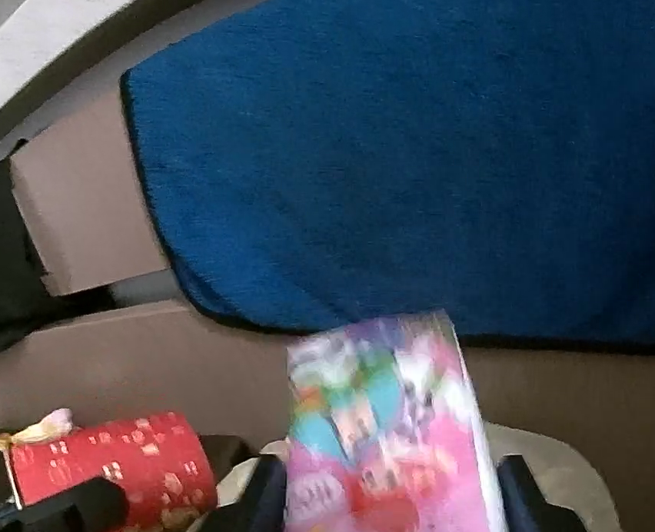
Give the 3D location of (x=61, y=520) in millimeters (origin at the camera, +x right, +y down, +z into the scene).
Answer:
(-93, 79, 124)

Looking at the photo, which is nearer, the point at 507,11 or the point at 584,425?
the point at 507,11

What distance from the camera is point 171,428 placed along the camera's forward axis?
0.595 feet

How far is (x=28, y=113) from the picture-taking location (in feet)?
0.958

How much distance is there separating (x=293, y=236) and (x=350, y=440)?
158 millimetres

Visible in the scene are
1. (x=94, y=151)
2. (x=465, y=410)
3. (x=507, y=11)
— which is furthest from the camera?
(x=94, y=151)

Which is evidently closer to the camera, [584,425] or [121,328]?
[584,425]

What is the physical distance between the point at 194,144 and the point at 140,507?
0.594ft

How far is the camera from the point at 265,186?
0.244m

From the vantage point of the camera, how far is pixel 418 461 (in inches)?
3.79

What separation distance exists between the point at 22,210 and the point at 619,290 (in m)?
0.419

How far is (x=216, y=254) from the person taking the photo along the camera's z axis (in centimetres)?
27.1

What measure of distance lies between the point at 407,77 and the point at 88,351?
1.153 feet

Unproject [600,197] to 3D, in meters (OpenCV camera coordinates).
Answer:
(0.120, -0.035, 0.186)

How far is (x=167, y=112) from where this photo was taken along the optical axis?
0.800ft

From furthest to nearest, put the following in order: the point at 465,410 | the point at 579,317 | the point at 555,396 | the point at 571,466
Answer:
the point at 555,396 > the point at 579,317 > the point at 571,466 > the point at 465,410

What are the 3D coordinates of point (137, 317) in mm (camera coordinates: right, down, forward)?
(-145, 34, 340)

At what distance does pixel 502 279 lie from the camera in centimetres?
22.2

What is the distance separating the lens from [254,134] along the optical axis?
0.766 feet

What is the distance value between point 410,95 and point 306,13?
6.3 cm

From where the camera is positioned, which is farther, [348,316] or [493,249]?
[348,316]

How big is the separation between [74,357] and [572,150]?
430 millimetres

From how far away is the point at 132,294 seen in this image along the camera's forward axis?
1.132 ft
